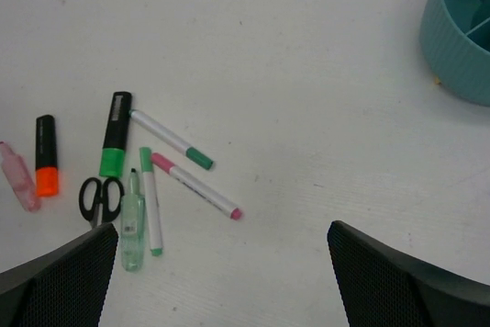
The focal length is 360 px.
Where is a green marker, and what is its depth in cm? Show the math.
Position in the image: (117, 129)
Edge pixels: (110, 176), (122, 92)
Apparent span = sqrt((122 - 110)^2 + (176 - 92)^2) = 85 px
Actual span ≈ 10.3 cm
Distance = focal length * actual span / apparent span = 360 * 10.3 / 85 = 43.6 cm
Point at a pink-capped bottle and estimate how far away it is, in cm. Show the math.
Position in the image: (13, 165)
Edge pixels: (8, 181), (28, 171)
Apparent span = sqrt((28 - 8)^2 + (181 - 171)^2) = 22 px
Actual span ≈ 2.7 cm
Distance = focal length * actual span / apparent span = 360 * 2.7 / 22 = 44.2 cm
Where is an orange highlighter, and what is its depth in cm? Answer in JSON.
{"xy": [46, 147], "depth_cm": 44.3}
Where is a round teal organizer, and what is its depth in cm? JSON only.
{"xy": [484, 73], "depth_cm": 27.4}
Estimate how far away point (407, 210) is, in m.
0.333
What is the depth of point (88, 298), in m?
0.118
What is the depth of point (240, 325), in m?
0.353
